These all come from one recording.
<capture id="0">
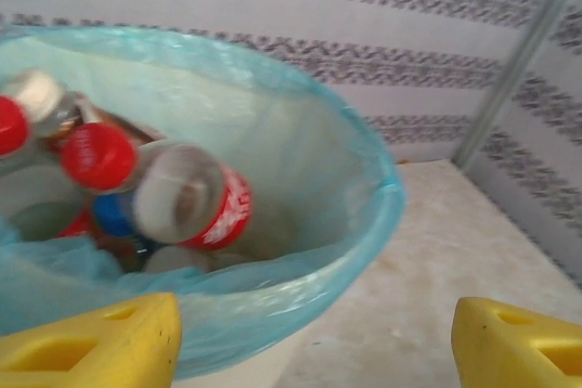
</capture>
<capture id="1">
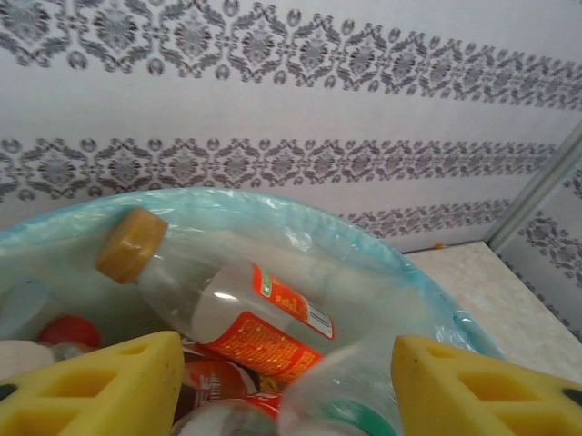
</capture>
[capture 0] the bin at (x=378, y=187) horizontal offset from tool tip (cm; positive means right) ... +4
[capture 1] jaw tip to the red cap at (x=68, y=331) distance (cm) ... 16
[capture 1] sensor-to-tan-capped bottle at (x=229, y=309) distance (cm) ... 20
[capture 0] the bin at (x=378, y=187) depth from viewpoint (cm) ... 26
